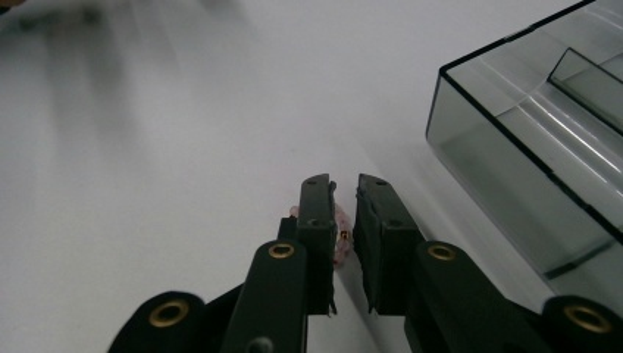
Operator: how much deeper in the frame is the spot at 81,28 than the spot at 581,16
Robot: 12.0 centimeters.
Operator: Where along the depth axis is the spot at 162,63, counting from the camera?
Robot: 19.3 centimeters.
Operator: depth of the spot at 207,172
Robot: 14.8 centimeters.
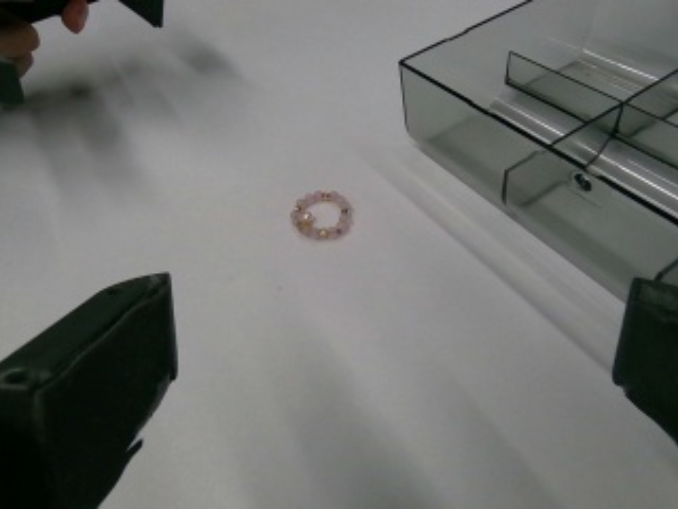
Operator: how much deeper in the frame is the spot at 301,346 than the spot at 590,423
Robot: 3.4 centimeters.
Operator: Where along the depth axis is the spot at 433,340, counting from the camera?
Robot: 15.5 centimeters.
Operator: depth of the spot at 87,435
Robot: 6.2 centimeters.
